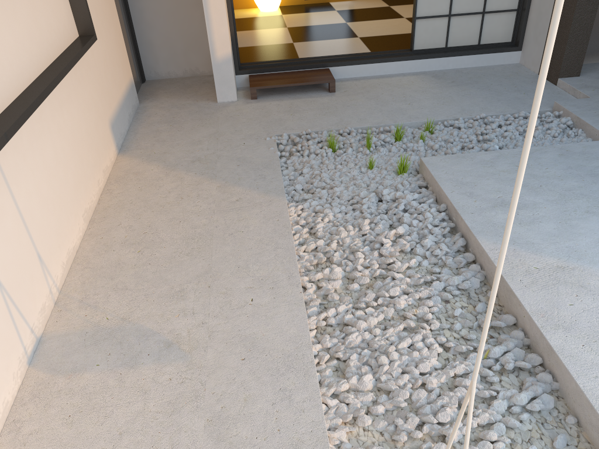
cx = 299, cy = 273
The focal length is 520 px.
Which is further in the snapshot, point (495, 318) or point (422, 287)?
point (422, 287)

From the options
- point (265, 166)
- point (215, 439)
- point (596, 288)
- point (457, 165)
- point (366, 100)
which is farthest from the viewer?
point (366, 100)

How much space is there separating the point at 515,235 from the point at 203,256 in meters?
1.46

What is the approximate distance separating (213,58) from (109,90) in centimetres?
94

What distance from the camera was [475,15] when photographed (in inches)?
177

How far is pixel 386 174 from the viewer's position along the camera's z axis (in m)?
3.12

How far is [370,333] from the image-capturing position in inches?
80.7

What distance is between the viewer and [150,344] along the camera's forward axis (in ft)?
6.64

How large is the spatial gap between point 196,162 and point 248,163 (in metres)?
0.34

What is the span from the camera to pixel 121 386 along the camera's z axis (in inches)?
73.2

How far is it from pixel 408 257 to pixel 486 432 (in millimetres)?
1024

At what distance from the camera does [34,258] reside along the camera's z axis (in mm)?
2105

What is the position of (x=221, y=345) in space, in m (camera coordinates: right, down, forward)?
(-0.30, 0.28, 2.00)

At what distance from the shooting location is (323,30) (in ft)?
18.1

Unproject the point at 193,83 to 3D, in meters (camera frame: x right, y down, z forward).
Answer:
(-0.96, -1.72, 4.69)

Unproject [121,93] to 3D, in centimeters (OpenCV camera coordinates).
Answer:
(-130, -132, 379)

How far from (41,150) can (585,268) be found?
2403 mm

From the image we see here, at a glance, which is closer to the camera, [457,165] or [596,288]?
[596,288]

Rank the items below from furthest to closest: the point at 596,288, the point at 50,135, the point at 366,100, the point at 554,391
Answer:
1. the point at 366,100
2. the point at 50,135
3. the point at 596,288
4. the point at 554,391

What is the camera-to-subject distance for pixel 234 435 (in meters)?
1.67

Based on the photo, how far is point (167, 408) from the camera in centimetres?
177

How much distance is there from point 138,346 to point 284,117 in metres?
2.43

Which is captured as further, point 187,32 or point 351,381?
point 187,32
